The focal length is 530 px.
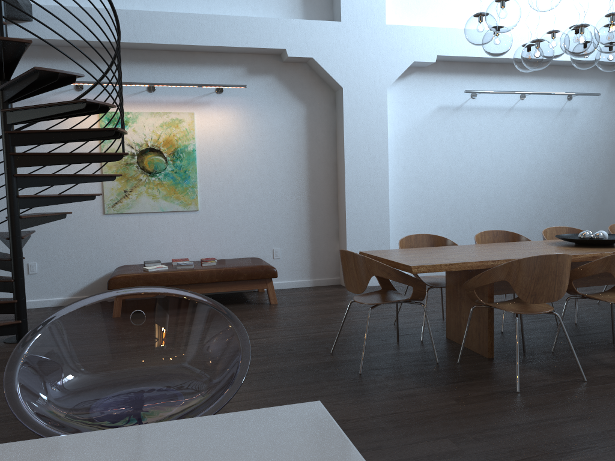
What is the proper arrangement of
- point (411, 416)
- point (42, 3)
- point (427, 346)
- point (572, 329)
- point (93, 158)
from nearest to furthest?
point (411, 416)
point (427, 346)
point (572, 329)
point (93, 158)
point (42, 3)

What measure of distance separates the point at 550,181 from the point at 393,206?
2550mm

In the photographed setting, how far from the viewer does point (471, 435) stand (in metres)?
2.70

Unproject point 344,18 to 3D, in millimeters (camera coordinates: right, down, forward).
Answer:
(460, -2643, 6630)

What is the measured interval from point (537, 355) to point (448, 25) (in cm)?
506

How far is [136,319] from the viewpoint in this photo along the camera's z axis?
5455 millimetres

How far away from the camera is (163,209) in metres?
6.49

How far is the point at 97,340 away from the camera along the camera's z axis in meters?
1.36

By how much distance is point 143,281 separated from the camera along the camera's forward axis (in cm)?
561

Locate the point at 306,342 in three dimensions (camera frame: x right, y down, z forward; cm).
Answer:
(-1, 94, 445)

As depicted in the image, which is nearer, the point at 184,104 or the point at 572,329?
the point at 572,329

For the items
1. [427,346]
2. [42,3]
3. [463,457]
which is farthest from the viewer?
[42,3]

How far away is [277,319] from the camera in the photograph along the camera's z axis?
5302 mm

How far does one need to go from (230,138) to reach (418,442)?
15.8 feet

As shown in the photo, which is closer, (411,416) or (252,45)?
(411,416)

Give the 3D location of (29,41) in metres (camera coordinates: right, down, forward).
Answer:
(-2.02, -1.38, 3.88)

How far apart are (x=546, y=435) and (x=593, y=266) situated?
1.40 meters

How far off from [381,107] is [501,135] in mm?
2019

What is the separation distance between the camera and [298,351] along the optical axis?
13.8 ft

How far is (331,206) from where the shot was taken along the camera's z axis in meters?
7.06

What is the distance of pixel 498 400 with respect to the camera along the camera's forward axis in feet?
10.3

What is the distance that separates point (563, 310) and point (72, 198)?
455 centimetres
